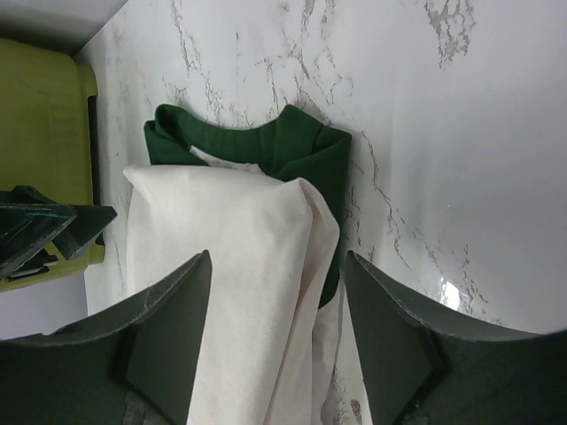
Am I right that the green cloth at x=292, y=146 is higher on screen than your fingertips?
Yes.

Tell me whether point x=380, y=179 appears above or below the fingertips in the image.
In the image, point x=380, y=179 is above the fingertips.

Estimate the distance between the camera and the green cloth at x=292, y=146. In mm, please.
The camera is separated from the green cloth by 193mm.

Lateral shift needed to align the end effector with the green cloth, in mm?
The sideways correction needed to align the end effector with the green cloth is 9mm right.

